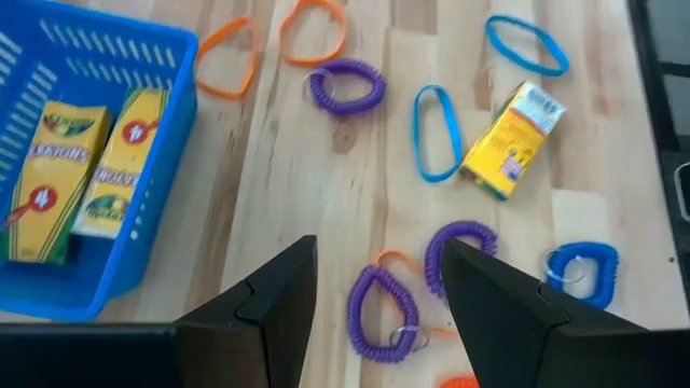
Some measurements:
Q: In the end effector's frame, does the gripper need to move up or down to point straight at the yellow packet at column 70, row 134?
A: up
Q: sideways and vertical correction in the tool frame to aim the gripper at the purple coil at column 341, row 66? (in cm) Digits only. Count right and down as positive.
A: (-1.5, -5.8)
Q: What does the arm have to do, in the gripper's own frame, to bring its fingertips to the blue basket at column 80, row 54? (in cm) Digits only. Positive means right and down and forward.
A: (-17.5, -6.5, 13.3)
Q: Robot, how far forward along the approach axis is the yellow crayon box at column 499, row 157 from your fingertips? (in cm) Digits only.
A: 14.0
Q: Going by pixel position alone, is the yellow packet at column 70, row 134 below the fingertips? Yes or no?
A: no
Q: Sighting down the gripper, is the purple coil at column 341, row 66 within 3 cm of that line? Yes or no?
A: no
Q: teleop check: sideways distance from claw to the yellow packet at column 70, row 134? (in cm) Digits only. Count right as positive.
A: -17.5
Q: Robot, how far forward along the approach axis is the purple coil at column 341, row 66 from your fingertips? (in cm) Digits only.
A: 17.7
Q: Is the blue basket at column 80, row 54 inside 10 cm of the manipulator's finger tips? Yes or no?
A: no
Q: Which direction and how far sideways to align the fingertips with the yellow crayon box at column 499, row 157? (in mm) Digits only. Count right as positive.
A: 95
